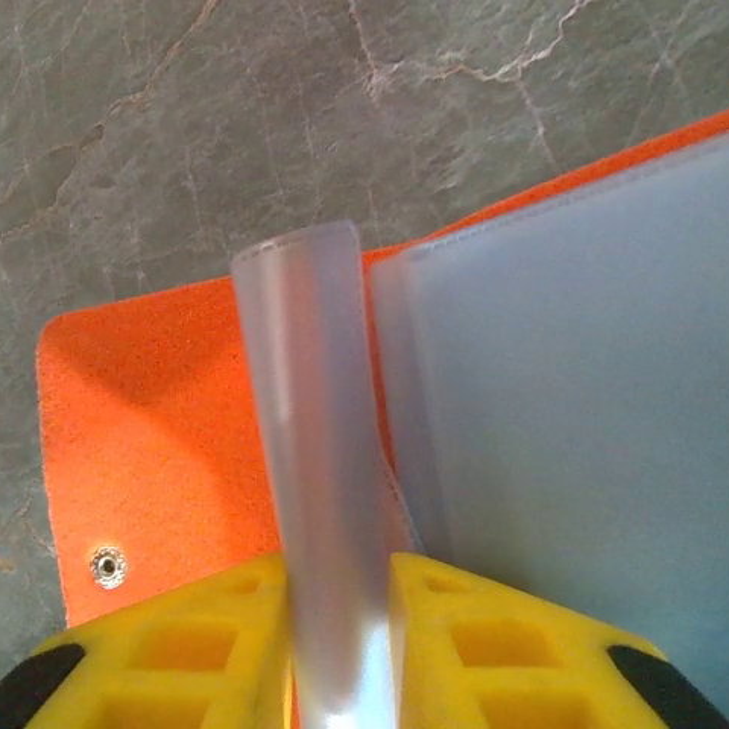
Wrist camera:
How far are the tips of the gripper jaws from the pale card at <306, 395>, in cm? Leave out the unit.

3.3

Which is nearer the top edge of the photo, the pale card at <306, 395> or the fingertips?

the pale card at <306, 395>

